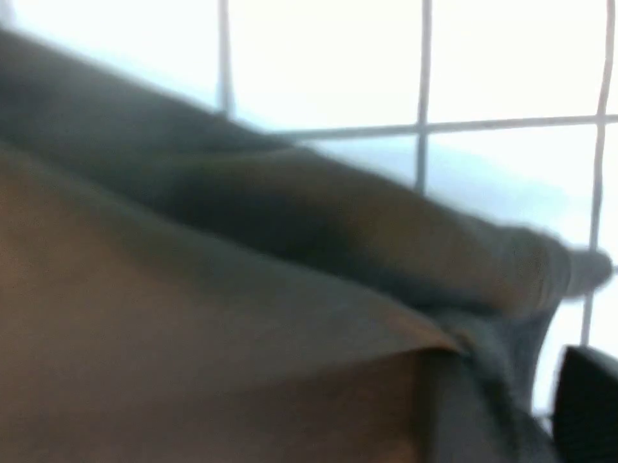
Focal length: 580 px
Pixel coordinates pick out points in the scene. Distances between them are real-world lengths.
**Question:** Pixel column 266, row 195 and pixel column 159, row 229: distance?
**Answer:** Approximately 1.0in

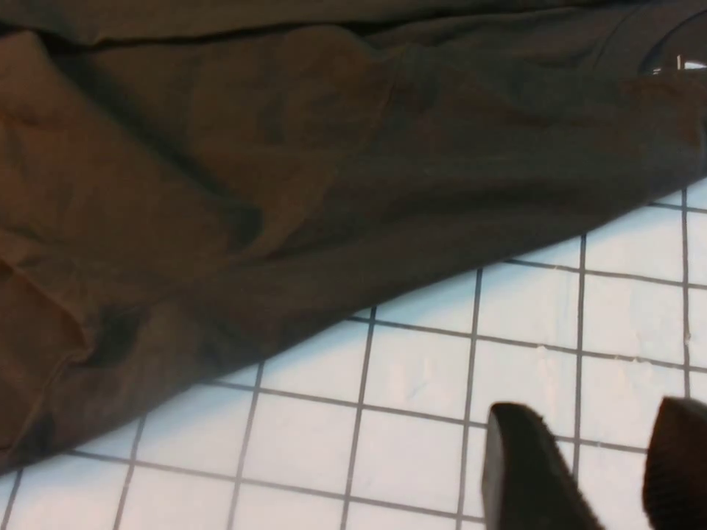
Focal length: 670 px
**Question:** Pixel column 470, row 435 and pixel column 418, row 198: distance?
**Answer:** Approximately 4.6in

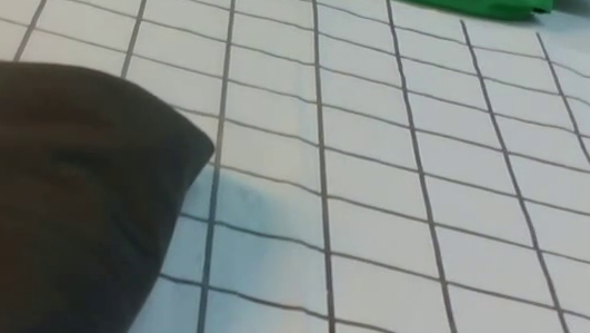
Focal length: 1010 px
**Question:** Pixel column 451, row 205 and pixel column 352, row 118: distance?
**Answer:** Approximately 2.9in

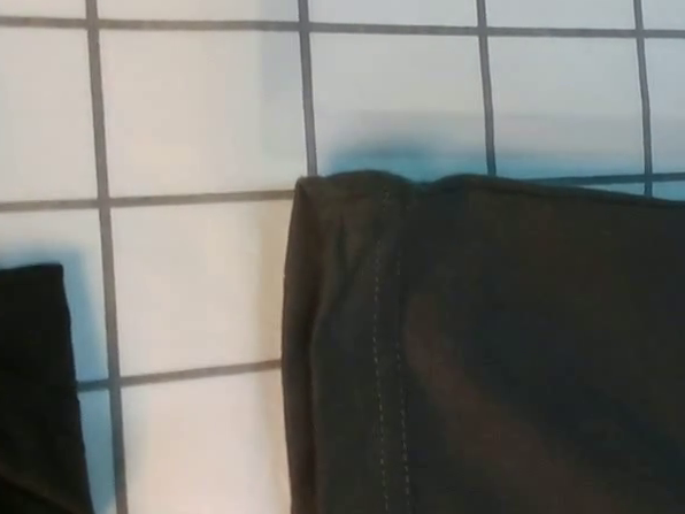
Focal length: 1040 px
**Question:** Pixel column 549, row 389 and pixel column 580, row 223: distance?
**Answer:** Approximately 1.7in

